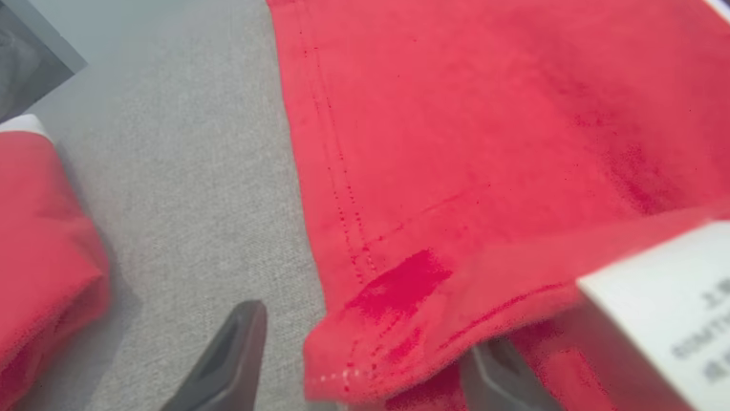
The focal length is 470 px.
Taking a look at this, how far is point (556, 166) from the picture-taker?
13.3cm

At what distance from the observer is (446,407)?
0.11 meters

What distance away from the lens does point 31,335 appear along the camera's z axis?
0.451ft

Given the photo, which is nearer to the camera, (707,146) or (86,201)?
(707,146)

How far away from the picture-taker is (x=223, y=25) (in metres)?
0.27

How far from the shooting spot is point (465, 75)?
0.17m

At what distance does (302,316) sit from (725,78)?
0.14 metres

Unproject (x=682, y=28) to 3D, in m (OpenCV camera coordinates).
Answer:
(0.093, -0.052, 0.141)

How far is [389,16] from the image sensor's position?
20.1 cm

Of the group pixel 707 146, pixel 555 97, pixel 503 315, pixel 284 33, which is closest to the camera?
pixel 503 315

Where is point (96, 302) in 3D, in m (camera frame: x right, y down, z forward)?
(-0.094, 0.034, 0.161)

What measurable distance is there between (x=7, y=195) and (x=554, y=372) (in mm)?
206

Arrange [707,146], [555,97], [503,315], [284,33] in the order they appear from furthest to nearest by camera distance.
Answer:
1. [284,33]
2. [555,97]
3. [707,146]
4. [503,315]

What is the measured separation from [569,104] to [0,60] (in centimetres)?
148.8

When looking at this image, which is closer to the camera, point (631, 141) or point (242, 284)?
point (631, 141)

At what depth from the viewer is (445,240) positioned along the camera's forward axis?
12.8 centimetres

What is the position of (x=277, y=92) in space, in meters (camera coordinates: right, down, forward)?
(-0.038, -0.049, 0.211)

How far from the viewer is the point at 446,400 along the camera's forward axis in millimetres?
112

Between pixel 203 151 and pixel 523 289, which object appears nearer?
pixel 523 289

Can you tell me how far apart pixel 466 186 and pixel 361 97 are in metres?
0.06

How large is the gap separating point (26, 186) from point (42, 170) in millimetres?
19

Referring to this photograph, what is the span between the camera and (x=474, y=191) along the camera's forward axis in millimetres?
137

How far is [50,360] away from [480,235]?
0.545 feet
